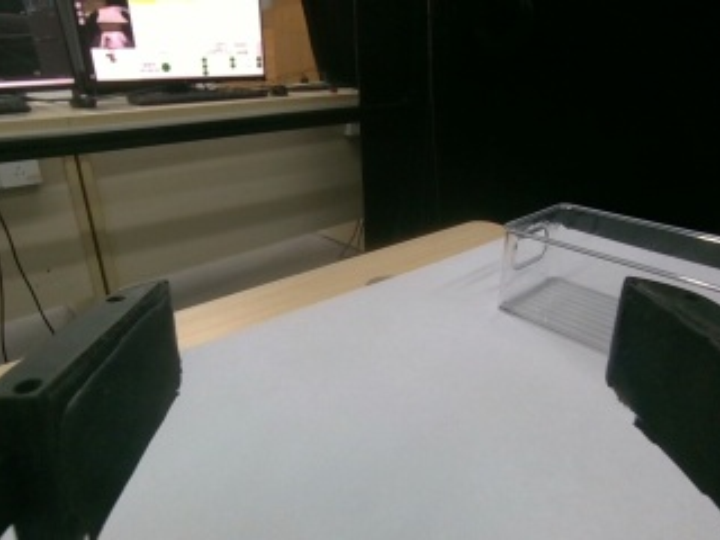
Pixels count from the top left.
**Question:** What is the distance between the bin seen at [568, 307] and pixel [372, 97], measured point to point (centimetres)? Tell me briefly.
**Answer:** The distance from the bin seen at [568, 307] to pixel [372, 97] is 110.2cm.

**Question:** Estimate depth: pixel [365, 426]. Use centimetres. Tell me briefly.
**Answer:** From where the picture was taken, pixel [365, 426] is about 28.3cm away.

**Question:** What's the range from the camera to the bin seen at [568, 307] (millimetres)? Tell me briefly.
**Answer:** In this image, the depth of the bin seen at [568, 307] is roughly 366mm.

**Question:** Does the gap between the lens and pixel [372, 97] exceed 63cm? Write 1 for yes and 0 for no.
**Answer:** 1

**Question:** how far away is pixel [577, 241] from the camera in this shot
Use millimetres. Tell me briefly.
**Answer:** The estimated depth of pixel [577, 241] from the camera is 431mm.

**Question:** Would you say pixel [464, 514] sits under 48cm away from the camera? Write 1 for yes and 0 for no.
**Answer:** 1

